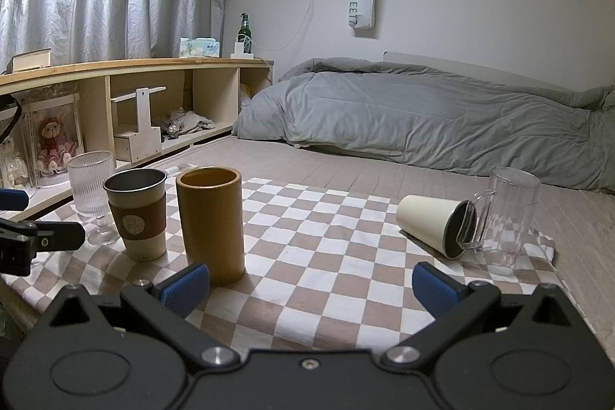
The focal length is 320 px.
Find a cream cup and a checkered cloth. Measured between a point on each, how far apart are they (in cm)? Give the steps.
Cream cup: at (435, 225), depth ~ 39.3 cm
Checkered cloth: at (328, 256), depth ~ 40.6 cm
Offset across the image ~ 14.7 cm
Depth offset = 40.6 - 39.3 = 1.3 cm
Total distance = sqrt(offset across the image**2 + depth offset**2) = sqrt(14.7**2 + 1.3**2) = 14.8 cm
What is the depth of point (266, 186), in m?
0.617
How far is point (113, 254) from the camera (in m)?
0.362
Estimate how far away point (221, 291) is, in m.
0.328
